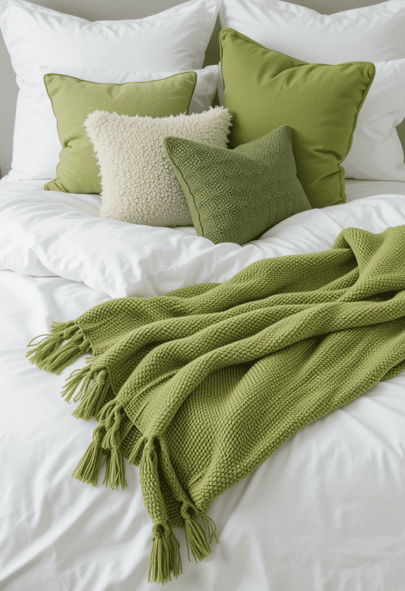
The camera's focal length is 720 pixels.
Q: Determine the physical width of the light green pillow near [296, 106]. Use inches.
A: I'd put it at 18.1 inches.
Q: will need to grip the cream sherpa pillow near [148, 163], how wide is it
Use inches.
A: It measures about 16.9 inches.
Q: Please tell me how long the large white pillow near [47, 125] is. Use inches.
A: It measures roughly 28.2 inches.
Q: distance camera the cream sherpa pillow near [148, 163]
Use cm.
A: Maybe 206.5 centimeters.
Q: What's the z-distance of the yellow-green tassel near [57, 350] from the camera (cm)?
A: 156.7 centimeters or so.
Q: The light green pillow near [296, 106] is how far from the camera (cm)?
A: 229.9 centimeters or so.
